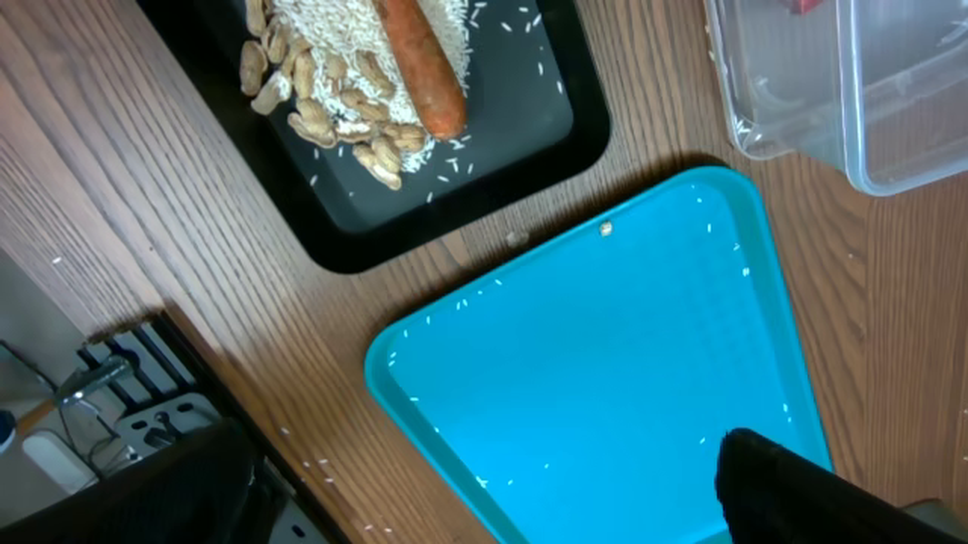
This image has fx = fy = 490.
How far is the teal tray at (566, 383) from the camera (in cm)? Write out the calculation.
Physical size ≈ 30.9 cm
Edge pixels: (451, 485), (790, 308)
Size in pixels = √((790 − 451)² + (485 − 308)²) = 382 px
Distance = focal length × physical size ÷ size in pixels = 490 × 30.9 ÷ 382 = 39.6 cm
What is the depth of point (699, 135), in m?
0.316
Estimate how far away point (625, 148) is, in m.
0.314
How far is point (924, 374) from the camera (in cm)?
43.8
